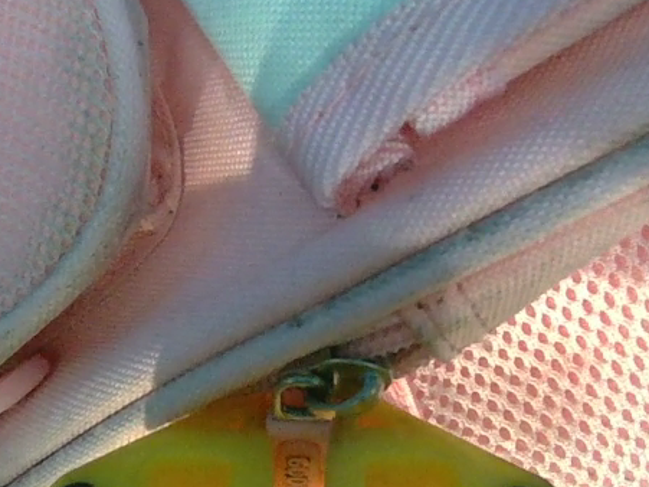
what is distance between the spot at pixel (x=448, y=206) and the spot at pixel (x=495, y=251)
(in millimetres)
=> 8 millimetres
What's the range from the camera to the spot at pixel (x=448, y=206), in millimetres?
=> 72 millimetres
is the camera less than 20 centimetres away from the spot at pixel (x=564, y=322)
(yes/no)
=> Yes
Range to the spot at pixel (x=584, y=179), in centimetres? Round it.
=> 7 centimetres
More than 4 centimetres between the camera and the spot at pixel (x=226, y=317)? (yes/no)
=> Yes
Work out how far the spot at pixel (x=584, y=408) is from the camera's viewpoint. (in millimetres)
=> 103 millimetres
